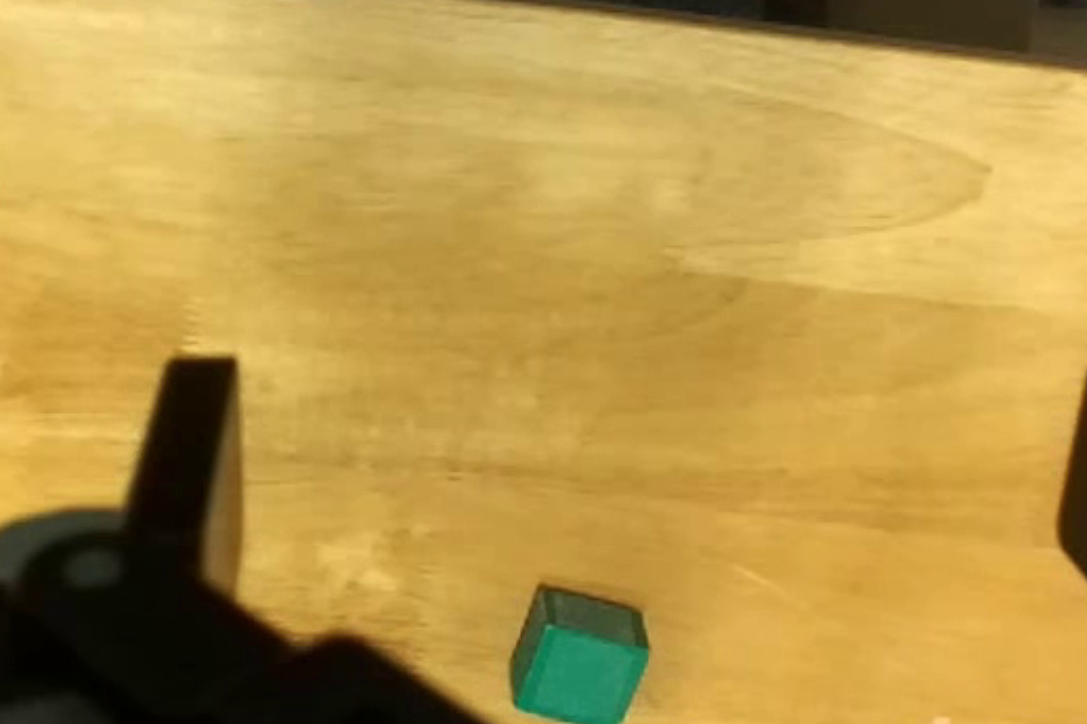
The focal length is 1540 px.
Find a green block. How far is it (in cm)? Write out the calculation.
Location: (580, 653)
Endpoints: (518, 643), (642, 676)
Span in the image = √((642 - 518)² + (676 - 643)²) = 128 px
Actual span ≈ 3.9 cm
Distance = focal length × actual span / span in the image = 1540 × 3.9 / 128 = 46.9 cm
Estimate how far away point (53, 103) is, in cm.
44.7
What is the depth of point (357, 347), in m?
0.471
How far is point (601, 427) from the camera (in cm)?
47.9
